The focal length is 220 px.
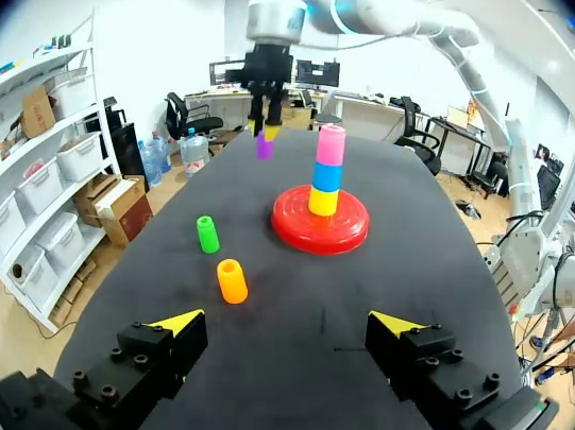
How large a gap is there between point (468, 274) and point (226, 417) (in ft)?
1.369

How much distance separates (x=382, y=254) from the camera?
0.334 m

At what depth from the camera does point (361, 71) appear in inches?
96.64

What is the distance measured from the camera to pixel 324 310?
254 millimetres

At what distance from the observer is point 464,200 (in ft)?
6.884

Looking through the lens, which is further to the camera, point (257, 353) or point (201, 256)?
point (201, 256)

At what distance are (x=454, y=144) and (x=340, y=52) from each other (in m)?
2.021

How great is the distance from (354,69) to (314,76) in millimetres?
581

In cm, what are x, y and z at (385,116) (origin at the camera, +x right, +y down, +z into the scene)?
(125.9, -132.8, 254.4)

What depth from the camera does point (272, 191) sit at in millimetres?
487

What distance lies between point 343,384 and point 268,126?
0.404 meters

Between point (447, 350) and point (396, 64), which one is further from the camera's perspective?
point (396, 64)

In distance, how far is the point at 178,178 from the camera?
2251 mm

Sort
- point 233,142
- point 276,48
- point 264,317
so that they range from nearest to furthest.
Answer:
point 264,317, point 276,48, point 233,142

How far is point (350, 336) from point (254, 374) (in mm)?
117

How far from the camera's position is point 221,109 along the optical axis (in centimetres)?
301.9

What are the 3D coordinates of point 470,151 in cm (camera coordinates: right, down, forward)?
(263.1, -100.9, 236.2)

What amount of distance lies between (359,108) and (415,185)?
249.2 centimetres

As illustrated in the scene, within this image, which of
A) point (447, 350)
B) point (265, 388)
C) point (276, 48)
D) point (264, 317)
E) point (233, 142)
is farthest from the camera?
point (233, 142)

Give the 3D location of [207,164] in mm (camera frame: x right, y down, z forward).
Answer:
(-231, -151, 612)

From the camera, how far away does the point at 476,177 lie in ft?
6.755

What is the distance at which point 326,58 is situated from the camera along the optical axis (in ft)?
8.177

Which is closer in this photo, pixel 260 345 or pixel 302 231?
pixel 260 345
